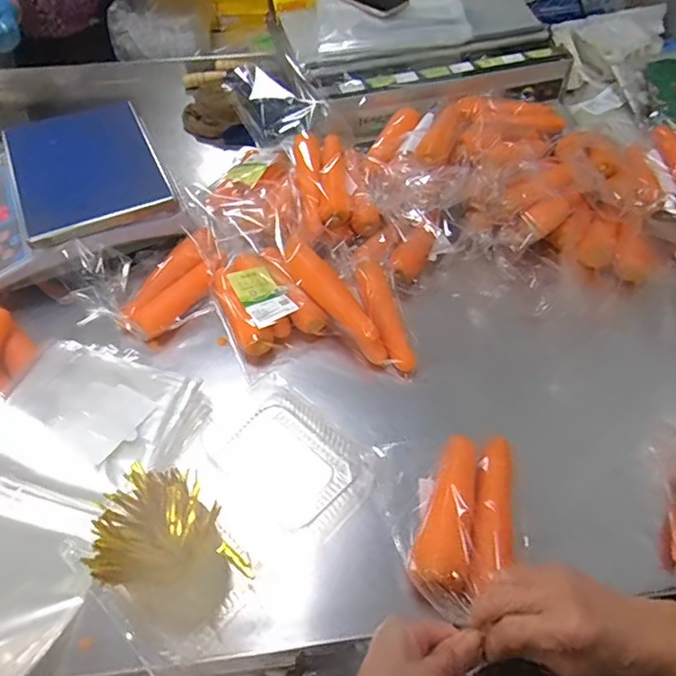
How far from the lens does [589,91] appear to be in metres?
1.225

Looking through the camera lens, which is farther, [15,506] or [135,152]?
[135,152]

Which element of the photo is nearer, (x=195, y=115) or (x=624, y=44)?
(x=195, y=115)

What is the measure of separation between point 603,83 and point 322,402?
105.9 centimetres

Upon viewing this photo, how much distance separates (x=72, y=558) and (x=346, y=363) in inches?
15.05

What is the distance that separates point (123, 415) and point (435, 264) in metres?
0.507

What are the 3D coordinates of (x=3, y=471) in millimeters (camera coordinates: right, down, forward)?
(-371, 148, 570)

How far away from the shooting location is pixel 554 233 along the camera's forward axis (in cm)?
85.7

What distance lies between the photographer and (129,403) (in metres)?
0.624

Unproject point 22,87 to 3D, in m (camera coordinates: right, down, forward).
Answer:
(-0.837, -0.664, 1.350)

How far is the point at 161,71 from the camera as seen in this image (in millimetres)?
1445

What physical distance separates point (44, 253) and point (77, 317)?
100mm

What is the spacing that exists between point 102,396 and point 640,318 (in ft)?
2.557

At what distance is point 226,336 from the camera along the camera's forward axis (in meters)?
0.721

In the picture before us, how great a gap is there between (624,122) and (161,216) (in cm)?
95.5

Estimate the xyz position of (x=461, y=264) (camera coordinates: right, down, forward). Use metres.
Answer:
(0.196, -0.117, 0.815)

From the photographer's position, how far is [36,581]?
0.517m

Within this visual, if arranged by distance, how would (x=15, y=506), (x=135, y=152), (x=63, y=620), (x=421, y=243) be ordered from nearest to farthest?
(x=63, y=620), (x=15, y=506), (x=421, y=243), (x=135, y=152)

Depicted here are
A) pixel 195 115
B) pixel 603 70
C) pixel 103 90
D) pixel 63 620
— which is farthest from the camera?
pixel 103 90

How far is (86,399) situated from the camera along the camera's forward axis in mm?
614

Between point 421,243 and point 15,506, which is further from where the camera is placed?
point 421,243

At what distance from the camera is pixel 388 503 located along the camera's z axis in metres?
0.587

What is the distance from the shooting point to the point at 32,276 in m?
0.727
